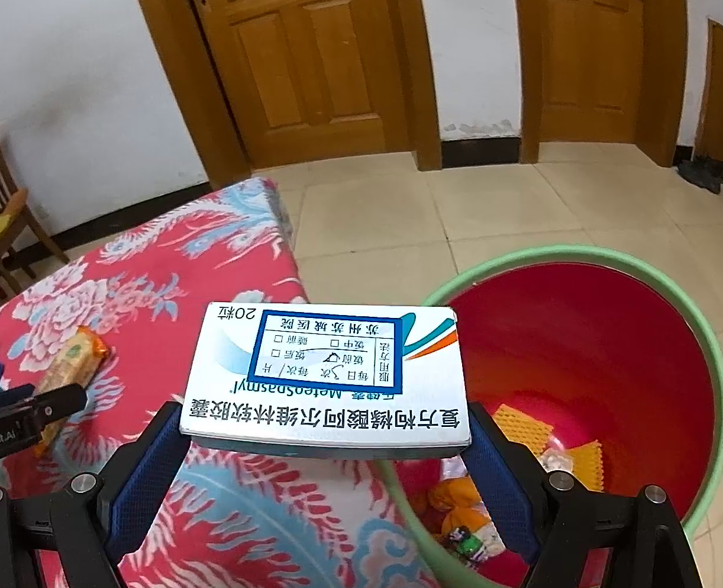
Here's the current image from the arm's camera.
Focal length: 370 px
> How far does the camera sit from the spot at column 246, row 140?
It's about 1.581 m away.
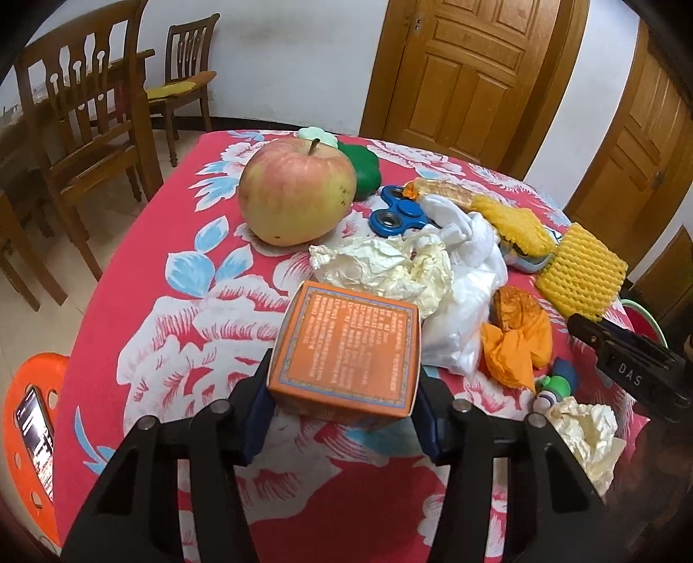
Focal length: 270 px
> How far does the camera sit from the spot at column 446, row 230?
It's about 0.137 m away.
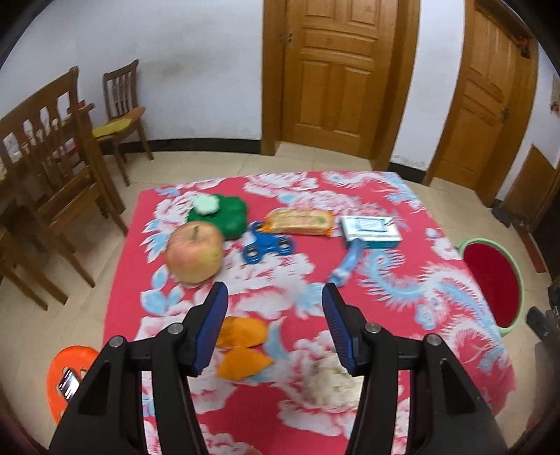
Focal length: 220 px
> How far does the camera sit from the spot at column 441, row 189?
It's about 1.439 m away.
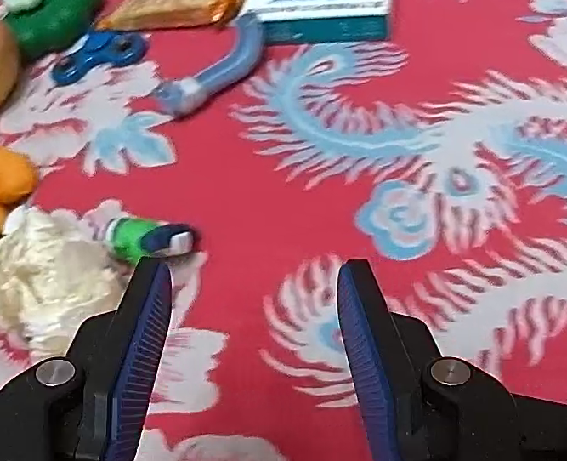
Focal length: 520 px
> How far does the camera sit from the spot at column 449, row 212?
It's about 0.209 m away.
